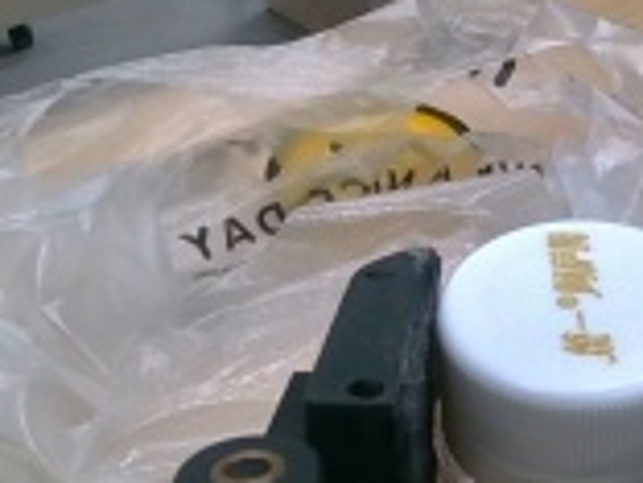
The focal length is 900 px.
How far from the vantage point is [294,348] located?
0.206 meters

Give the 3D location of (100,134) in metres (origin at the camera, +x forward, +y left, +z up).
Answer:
(0.367, 0.082, 0.041)

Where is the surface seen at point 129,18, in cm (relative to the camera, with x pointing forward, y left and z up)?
(228.0, 44.4, 53.2)

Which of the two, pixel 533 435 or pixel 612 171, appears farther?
pixel 612 171

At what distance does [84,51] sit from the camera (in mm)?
2142

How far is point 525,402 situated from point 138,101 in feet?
1.007

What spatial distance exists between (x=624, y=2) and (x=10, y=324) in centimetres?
46.0

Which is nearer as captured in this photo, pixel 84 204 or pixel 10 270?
pixel 10 270

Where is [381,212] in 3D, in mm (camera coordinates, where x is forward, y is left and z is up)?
(224, -16, 7)

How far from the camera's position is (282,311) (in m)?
0.214

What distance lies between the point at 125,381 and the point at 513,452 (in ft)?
0.497

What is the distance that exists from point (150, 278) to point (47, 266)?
0.041 m

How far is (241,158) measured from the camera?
36.7 centimetres

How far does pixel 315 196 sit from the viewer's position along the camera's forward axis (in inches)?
14.67

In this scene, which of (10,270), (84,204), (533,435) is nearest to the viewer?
(533,435)

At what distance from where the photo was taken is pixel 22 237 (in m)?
0.268

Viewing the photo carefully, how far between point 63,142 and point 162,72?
0.045 m

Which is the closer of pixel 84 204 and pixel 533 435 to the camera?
pixel 533 435

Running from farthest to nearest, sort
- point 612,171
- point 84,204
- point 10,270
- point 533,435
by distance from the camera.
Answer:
point 612,171 > point 84,204 > point 10,270 > point 533,435

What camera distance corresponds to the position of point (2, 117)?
0.350 meters

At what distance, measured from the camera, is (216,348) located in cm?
21.2

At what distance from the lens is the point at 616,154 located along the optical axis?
0.345 metres

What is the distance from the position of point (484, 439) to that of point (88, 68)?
2.093m
